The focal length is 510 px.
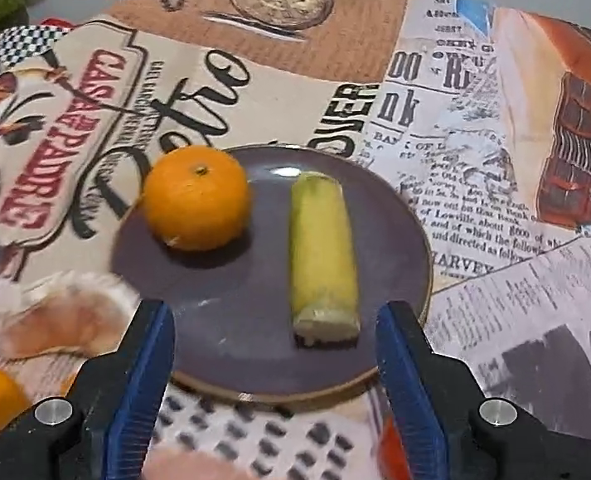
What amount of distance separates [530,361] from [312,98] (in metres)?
0.313

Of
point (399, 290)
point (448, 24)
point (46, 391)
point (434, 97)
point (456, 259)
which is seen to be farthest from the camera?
point (448, 24)

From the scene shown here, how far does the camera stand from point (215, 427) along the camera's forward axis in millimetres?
248

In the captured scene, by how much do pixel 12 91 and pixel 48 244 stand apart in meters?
0.200

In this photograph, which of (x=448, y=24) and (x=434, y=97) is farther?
(x=448, y=24)

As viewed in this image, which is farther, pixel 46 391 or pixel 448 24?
pixel 448 24

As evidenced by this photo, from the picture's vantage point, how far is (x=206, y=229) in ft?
0.969

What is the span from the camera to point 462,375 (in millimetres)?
93

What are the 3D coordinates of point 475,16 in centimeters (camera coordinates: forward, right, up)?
(54.7, 21.9, 26.2)

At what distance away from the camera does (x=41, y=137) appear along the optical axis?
39.3cm

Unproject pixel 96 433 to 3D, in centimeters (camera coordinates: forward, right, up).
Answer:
(7.6, -3.2, -3.3)

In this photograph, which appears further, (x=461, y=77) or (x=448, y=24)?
(x=448, y=24)

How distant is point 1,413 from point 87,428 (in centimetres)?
17.3

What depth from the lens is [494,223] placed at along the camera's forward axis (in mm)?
346

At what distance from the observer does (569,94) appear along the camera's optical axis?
1.499 feet

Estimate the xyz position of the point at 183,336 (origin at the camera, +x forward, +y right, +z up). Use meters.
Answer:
(0.280, -0.062, -0.055)

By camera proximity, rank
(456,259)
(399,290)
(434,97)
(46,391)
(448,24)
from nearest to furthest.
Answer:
1. (46,391)
2. (399,290)
3. (456,259)
4. (434,97)
5. (448,24)

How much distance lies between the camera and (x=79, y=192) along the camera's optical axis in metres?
0.348

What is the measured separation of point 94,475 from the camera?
2.71 inches

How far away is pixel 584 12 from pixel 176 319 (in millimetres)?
1381

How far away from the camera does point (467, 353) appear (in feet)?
0.938

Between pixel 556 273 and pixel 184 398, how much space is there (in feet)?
0.829

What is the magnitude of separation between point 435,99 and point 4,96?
41.0cm
